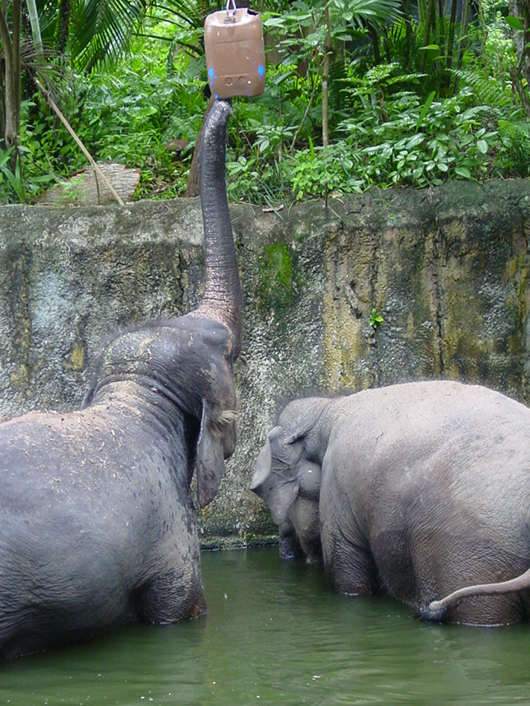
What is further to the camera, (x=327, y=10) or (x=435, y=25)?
(x=435, y=25)

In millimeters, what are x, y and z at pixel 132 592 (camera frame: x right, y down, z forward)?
(-643, 1161, 5269)

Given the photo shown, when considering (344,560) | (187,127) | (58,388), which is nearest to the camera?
(344,560)

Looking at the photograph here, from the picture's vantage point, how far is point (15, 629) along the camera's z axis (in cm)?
469

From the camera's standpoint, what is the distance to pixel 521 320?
303 inches

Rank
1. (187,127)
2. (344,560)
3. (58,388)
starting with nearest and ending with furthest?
(344,560) → (58,388) → (187,127)

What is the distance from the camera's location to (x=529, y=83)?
9250 mm

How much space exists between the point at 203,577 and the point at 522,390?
8.57 ft

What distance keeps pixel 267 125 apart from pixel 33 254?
7.03 feet

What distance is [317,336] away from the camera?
7718 millimetres

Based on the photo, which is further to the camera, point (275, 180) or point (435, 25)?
point (435, 25)

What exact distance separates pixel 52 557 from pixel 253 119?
5258 millimetres

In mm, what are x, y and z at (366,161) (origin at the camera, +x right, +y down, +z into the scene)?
(762, -1444, 8322)

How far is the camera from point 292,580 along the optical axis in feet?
21.9

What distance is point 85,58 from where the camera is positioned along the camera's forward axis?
10123 mm

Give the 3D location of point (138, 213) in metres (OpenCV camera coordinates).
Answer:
(-0.88, -0.97, 7.63)

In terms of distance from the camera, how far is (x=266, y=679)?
4.39 m

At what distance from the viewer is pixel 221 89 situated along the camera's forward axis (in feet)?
18.9

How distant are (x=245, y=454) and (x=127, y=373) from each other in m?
1.92

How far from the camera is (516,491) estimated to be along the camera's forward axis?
5.29 m

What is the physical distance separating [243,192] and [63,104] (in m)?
2.33

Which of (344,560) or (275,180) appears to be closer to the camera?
(344,560)

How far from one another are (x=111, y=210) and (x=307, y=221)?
1.38m
